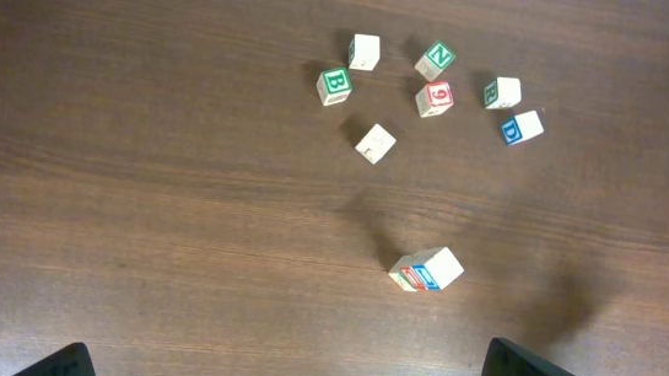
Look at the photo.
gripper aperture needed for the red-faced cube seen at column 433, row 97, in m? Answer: 0.039m or so.
